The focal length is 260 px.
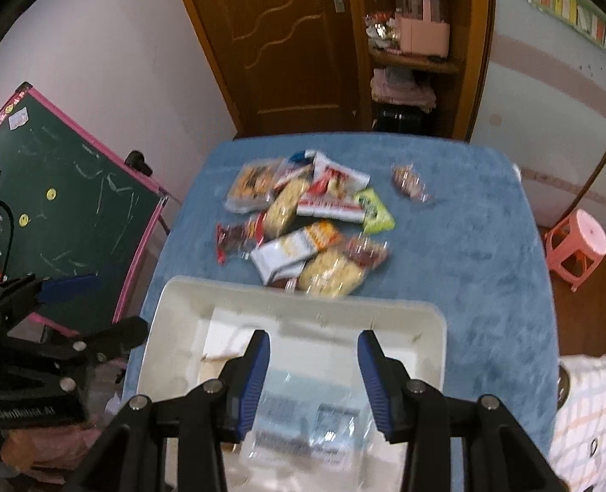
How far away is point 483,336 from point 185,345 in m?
0.395

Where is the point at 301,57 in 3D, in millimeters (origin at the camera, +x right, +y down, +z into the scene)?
(-22, -1058, 1163)

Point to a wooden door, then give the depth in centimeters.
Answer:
(279, 50), 113.7 centimeters

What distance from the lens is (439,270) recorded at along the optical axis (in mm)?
312

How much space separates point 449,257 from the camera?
318mm

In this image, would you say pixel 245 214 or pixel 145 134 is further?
pixel 145 134

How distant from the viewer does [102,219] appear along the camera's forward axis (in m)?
0.549

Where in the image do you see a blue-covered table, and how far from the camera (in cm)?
(481, 253), 30.9 cm

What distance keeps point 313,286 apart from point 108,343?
0.780 ft

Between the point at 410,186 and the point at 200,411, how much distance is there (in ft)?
1.281

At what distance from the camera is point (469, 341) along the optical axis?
10.01 inches

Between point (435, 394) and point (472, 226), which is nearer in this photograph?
point (435, 394)

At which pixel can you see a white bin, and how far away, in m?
(173, 300), 0.292 m

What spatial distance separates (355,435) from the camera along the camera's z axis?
0.681 ft

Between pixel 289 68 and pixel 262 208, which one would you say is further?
pixel 289 68

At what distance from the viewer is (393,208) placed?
14.84 inches

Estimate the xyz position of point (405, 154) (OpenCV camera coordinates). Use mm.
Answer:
(189, -175, 435)

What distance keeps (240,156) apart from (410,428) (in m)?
0.552

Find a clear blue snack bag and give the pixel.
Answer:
(304,418)

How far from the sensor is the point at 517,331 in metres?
0.241

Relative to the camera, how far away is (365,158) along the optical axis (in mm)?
446

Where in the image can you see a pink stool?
[574,245]
